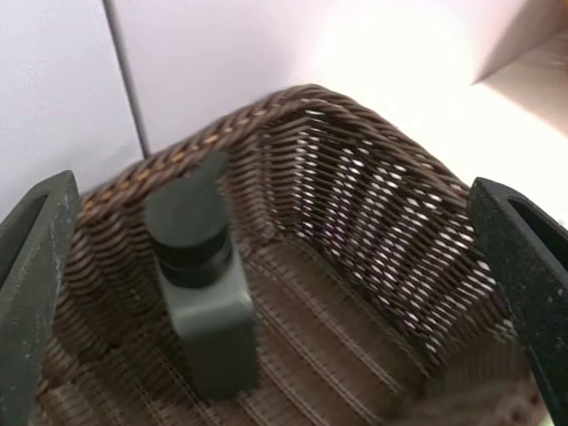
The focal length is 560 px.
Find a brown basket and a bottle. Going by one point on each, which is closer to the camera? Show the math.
Brown basket: pixel (390, 409), depth ≈ 29.4 cm
Bottle: pixel (200, 271), depth ≈ 21.6 cm
Comparison: 21.6 < 29.4
Closer: bottle
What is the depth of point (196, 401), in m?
0.303
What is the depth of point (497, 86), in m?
0.455
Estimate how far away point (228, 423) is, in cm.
29.5
